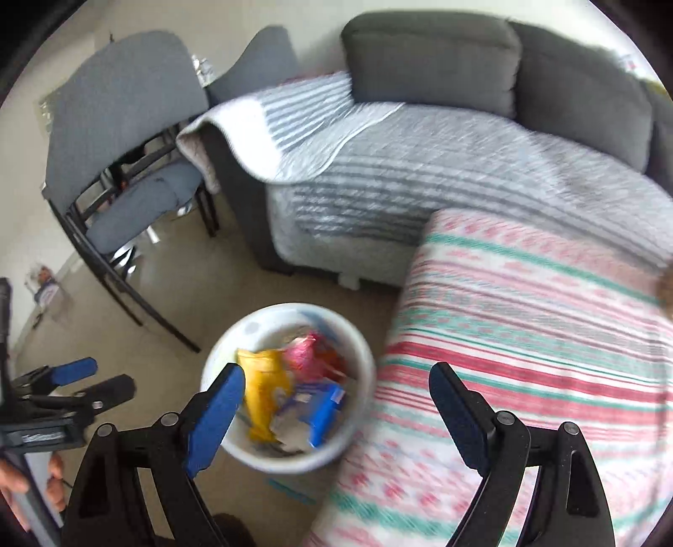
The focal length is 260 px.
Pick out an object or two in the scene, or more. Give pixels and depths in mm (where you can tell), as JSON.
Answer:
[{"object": "white trash bin", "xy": [236, 337], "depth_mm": 285}, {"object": "striped quilt", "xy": [400, 168], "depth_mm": 365}, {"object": "grey chair", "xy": [126, 126]}, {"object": "grey sofa", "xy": [442, 63]}, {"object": "counter", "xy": [526, 337], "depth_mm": 200}]

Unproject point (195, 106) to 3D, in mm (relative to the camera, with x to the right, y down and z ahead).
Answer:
(-327, -433, 408)

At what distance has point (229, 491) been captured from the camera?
1.323 ft

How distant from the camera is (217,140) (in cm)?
44.6

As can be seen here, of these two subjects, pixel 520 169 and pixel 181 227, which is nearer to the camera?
pixel 520 169

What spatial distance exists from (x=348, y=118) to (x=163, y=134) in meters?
1.871

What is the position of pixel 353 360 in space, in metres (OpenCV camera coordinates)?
(0.015, 0.066, 0.256)

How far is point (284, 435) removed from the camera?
229 millimetres

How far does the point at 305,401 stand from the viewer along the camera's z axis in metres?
0.243

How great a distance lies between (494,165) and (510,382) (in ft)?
1.053

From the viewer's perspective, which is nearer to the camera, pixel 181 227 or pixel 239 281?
pixel 239 281

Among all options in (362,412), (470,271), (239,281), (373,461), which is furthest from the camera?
(239,281)

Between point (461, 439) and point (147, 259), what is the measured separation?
148.5cm

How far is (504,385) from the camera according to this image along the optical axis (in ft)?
0.586

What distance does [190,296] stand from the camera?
0.821m

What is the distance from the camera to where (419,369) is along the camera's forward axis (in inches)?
8.16

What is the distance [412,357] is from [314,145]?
16.81 inches

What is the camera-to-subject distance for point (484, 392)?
0.591 ft
